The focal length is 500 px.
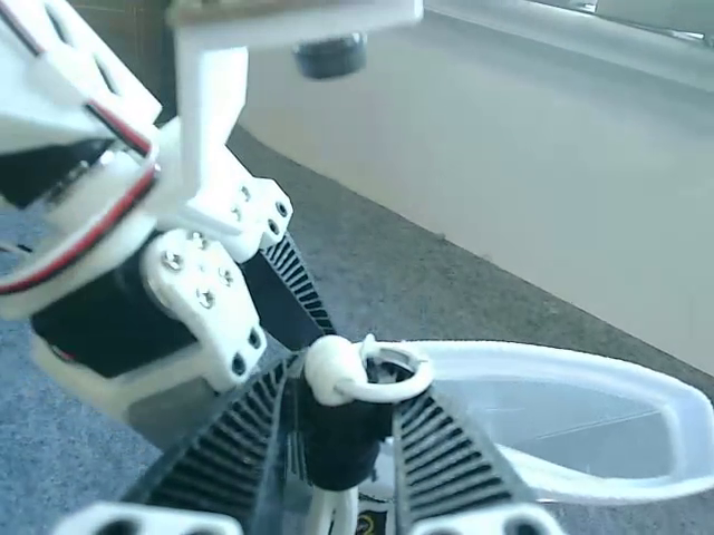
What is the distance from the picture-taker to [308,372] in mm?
114

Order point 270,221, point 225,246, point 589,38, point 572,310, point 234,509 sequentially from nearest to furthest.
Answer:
point 234,509 < point 225,246 < point 270,221 < point 589,38 < point 572,310

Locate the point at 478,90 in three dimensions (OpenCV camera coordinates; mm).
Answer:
(115, -189, 536)

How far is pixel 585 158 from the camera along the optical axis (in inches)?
19.42

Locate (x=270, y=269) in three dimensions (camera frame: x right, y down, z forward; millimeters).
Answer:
(-29, 0, 149)

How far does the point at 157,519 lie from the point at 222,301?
54mm

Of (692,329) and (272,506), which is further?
(692,329)

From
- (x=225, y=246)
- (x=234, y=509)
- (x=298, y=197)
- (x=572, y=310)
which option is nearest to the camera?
(x=234, y=509)

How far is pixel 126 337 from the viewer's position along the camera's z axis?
106mm

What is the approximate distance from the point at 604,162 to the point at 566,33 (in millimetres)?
123

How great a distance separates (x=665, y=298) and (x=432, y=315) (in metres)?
0.228

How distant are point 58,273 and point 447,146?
1.719 ft

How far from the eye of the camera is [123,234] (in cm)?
9.9

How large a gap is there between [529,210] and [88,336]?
50.3cm

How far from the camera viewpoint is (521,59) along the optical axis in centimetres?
49.6

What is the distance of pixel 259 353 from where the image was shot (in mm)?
124

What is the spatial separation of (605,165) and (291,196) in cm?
36.0

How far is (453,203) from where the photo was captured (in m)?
0.600

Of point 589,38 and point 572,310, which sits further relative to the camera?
point 572,310

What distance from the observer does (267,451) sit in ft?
0.301

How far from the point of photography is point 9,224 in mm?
483

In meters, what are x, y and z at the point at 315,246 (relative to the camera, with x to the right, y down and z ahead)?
(-0.060, -0.023, 0.549)
